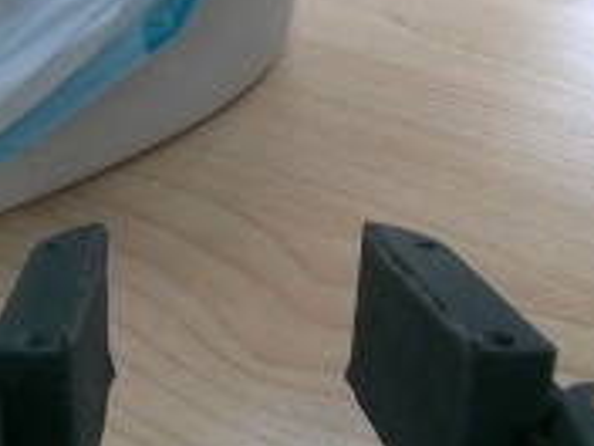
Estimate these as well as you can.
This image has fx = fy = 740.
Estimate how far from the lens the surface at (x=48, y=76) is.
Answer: Approx. 0.129 metres.
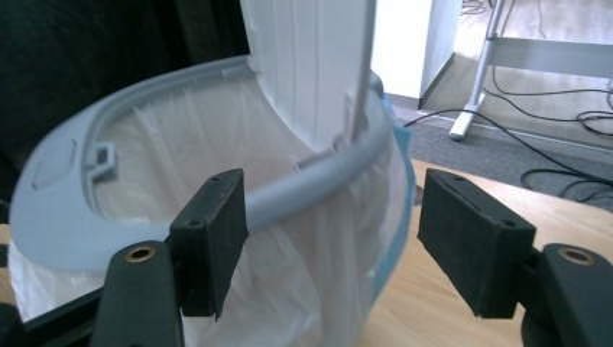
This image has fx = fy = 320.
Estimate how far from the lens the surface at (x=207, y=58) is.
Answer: Approx. 1.628 metres.
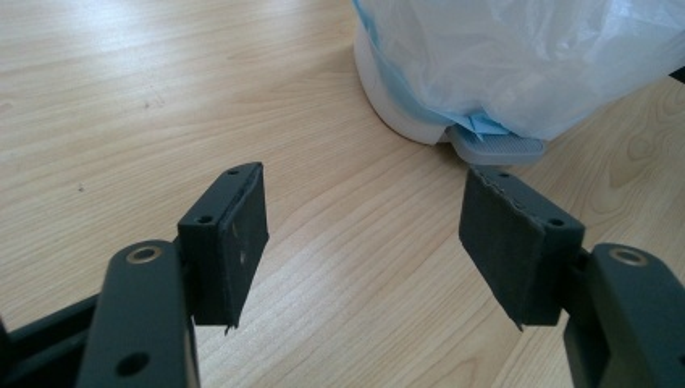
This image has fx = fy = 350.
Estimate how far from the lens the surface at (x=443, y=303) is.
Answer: Approx. 0.201 metres.
